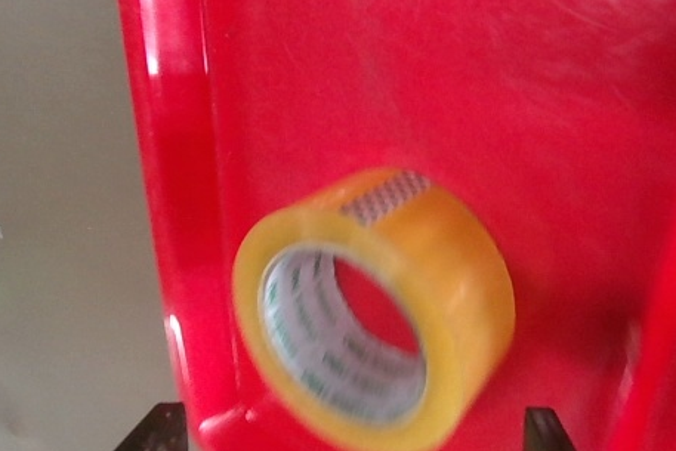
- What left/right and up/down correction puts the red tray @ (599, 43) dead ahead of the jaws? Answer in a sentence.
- Before approaching the red tray @ (599, 43), the arm must first move 7.6 cm to the right and 11.1 cm up.
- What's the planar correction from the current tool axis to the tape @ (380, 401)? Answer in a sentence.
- In the end effector's frame, pointing the fingers straight at the tape @ (380, 401) calls for a shift of 0.4 cm to the right and 3.2 cm down.
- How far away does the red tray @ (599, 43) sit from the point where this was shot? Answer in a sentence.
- Looking through the camera, the red tray @ (599, 43) is about 18.4 cm away.
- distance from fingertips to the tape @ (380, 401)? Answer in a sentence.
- The gap between the jaw tips and the tape @ (380, 401) is about 8.8 cm.
